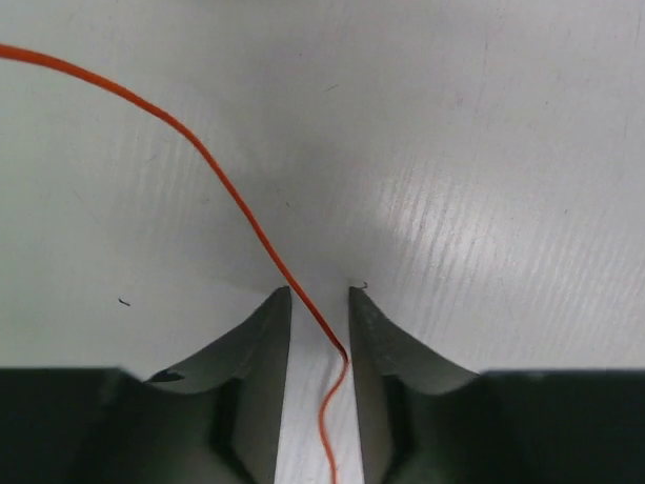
Estimate how far the spot at (609, 7) lies from the spot at (111, 236) in the physical scene.
Answer: approx. 7.3 inches
Check whether the spot at (458, 450) lies at a greater depth than the spot at (302, 259). Reply YES or NO.
Answer: NO
Is the spot at (609, 7) at less than 4 inches from the camera? Reply YES or NO.
Answer: NO
Is the separation between the spot at (529, 315) and the camera under 2.6 inches? Reply YES or NO.
Answer: NO
At what distance from the camera does the spot at (111, 236) appear?
Answer: approx. 5.8 inches
